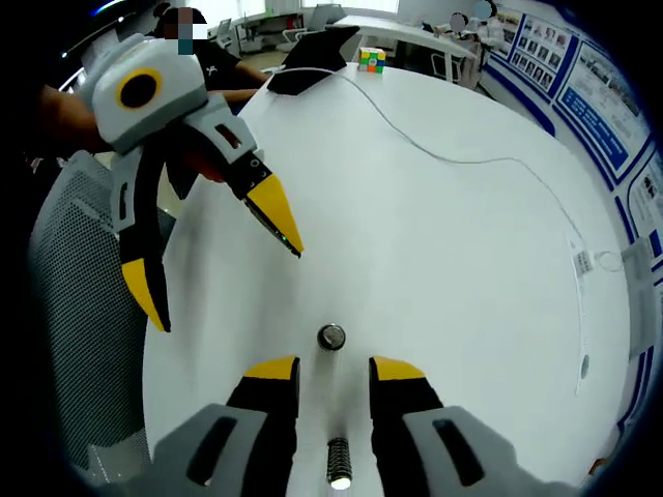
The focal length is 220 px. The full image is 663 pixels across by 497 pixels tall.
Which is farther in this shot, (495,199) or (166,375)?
(495,199)

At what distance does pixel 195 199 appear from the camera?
0.696 feet

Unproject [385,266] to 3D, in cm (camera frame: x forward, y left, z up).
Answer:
(18.4, -4.3, -0.9)

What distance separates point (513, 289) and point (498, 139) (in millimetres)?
307

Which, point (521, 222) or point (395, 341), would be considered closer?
point (395, 341)

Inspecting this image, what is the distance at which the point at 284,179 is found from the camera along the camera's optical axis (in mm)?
221

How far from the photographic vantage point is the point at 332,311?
0.169m

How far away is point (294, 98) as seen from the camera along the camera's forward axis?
0.300 m

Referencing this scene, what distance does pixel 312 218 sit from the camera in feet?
0.660

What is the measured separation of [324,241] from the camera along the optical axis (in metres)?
0.192

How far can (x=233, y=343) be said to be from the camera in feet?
0.511

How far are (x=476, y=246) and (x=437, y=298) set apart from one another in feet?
0.250

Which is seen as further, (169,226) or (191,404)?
(169,226)

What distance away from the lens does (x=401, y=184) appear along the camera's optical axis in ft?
0.724

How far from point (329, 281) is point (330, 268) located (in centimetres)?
1.1

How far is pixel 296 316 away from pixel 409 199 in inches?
6.24

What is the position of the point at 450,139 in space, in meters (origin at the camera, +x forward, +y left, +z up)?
(0.264, -0.174, 0.177)
